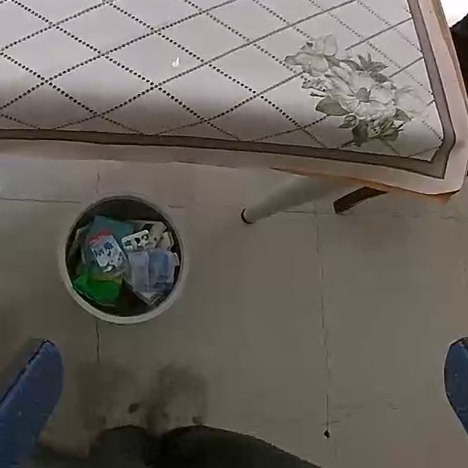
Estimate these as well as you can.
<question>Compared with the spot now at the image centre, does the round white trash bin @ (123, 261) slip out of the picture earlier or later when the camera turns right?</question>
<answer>Earlier.</answer>
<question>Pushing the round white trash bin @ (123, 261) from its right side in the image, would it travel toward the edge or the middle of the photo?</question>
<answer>The edge.</answer>
